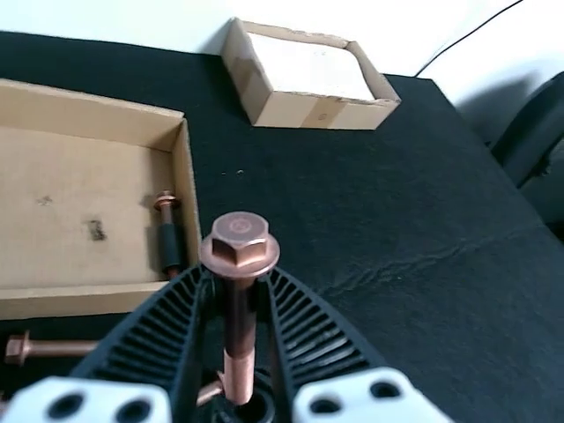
1. I'm wondering how far point (300,366) is from the loose bolt near (34,346). A rough figure will do. Write numbers in words.
Eight inches
2. Estimate, in the real 3D scene, the distance from point (436,135) to the copper bolt near (238,248). A rough figure will do. Write numbers in words.
Twenty-one inches
3. Find the distance between the copper bolt near (238,248) and the camera. A rough figure will do. Write numbers in words.
Four inches
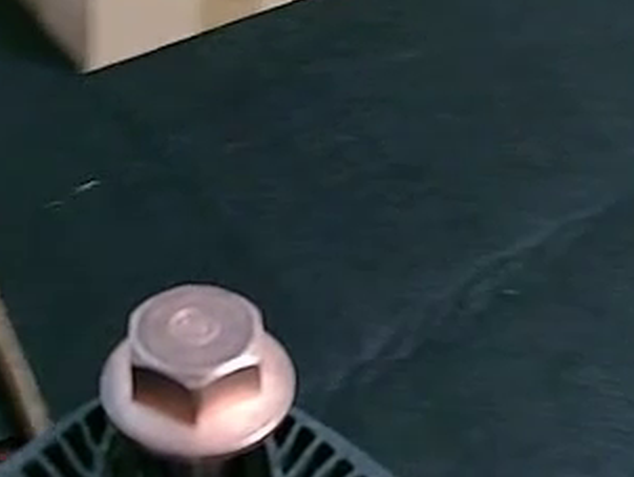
4. I'm wondering how far the copper bolt near (200,368) is from point (490,297). A rough figure will do. Write numbers in words.
Twelve inches
5. Estimate, in the real 3D scene, the distance from point (148,322) to point (187,89). A rough figure will do. Write numbers in words.
Thirteen inches
6. Find the distance between the copper bolt near (200,368) and the camera. A rough figure will do. Write numbers in words.
Four inches
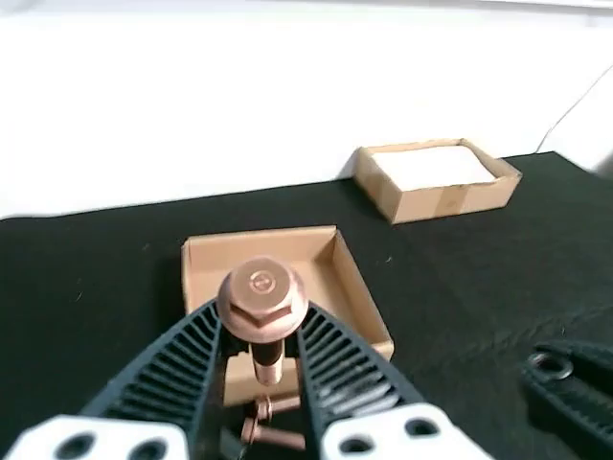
7. I'm wondering how far the copper bolt near (261,300) is from point (261,440). A rough figure will do. Write numbers in words.
Ten inches
8. Estimate, in the real 3D scene, the distance from point (398,257) to point (32,241). A rough figure will do. Write numbers in words.
Fifteen inches
9. Find the distance between point (182,364) and the camera. A rough figure will do. Write numbers in words.
Four inches
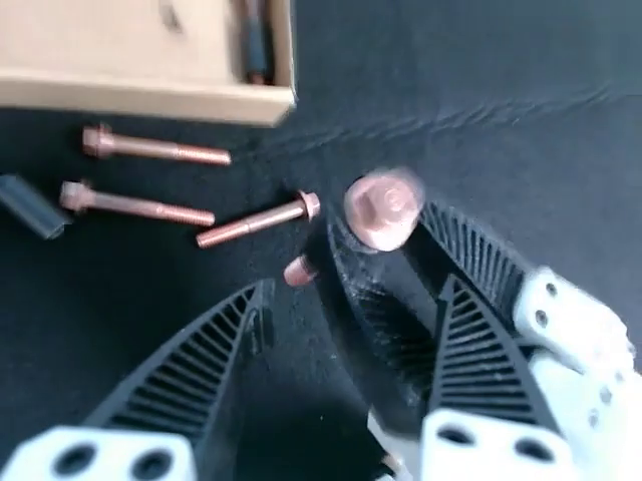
10. I'm wondering how far the spare sleeve near (29,204) is from point (67,463). A rough figure will do. Write numbers in words.
Eight inches
11. Estimate, in the real 3D scene, the distance from point (605,162) to point (132,287). A rough figure will do. Write numbers in words.
Fourteen inches
12. Find the distance between the spare sleeve near (29,204) and the camera. A rough figure will do. Write numbers in words.
Nine inches
